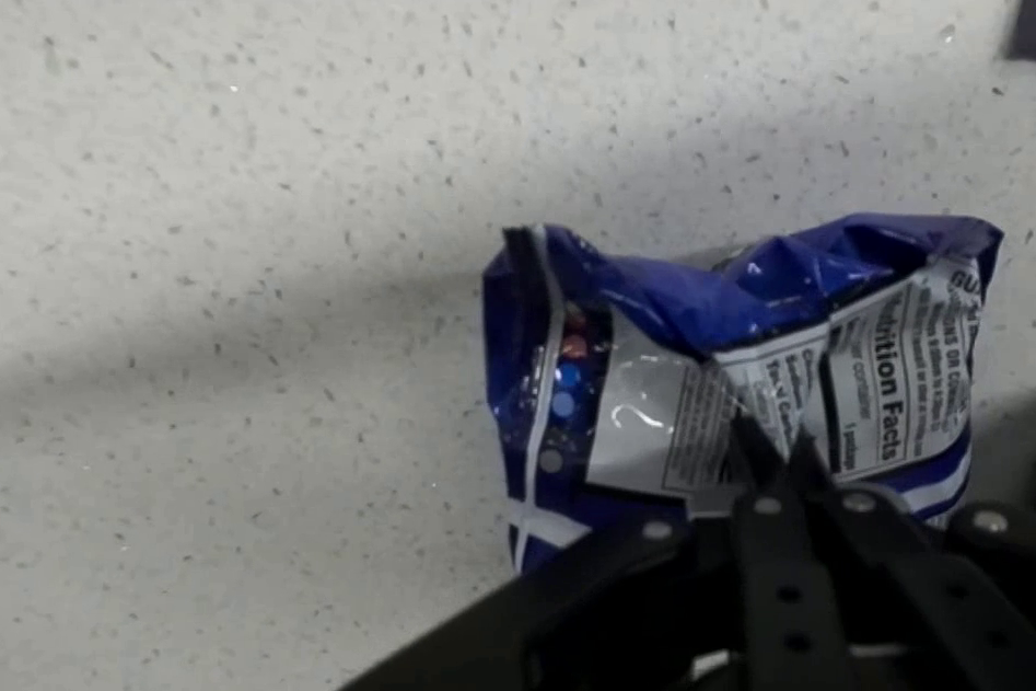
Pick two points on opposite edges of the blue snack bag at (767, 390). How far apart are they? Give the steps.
Actual size ≈ 10.1 cm
Opposite edges: (487, 401), (972, 383)
Apparent size = sqrt((972 - 487)^2 + (401 - 383)^2) = 485 px
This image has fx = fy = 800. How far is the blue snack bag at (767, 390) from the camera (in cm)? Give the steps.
Distance from the camera = focal length * actual size / apparent size = 800 * 10.1 / 485 = 16.7 cm
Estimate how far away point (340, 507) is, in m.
0.233
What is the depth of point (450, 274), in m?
0.202
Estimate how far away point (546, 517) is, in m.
0.166
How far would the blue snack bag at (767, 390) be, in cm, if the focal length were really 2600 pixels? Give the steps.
Distance from the camera = focal length * actual size / apparent size = 2600 * 10.1 / 485 = 54.1 cm
